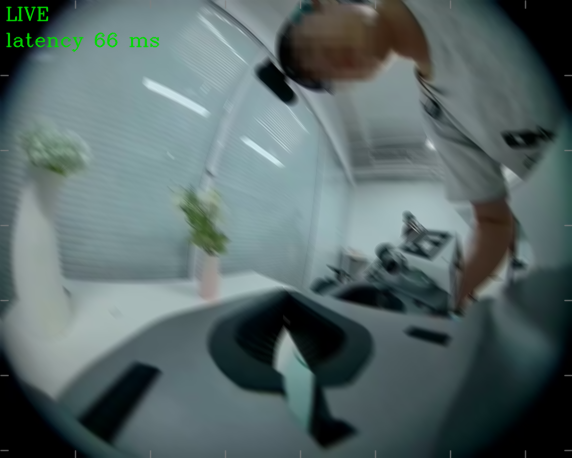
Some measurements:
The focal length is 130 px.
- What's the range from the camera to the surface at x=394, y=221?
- 2.81 m.
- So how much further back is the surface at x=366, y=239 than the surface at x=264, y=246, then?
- 2.22 m.
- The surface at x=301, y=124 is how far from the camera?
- 1.07 m.
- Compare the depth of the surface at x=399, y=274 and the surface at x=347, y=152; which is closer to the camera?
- The surface at x=399, y=274.
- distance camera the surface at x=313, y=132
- 1.26 m.
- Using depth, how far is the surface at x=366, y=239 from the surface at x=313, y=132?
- 2.81 m.
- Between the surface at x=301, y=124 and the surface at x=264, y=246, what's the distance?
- 1.14 m.
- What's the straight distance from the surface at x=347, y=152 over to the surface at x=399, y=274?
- 3.23 m.
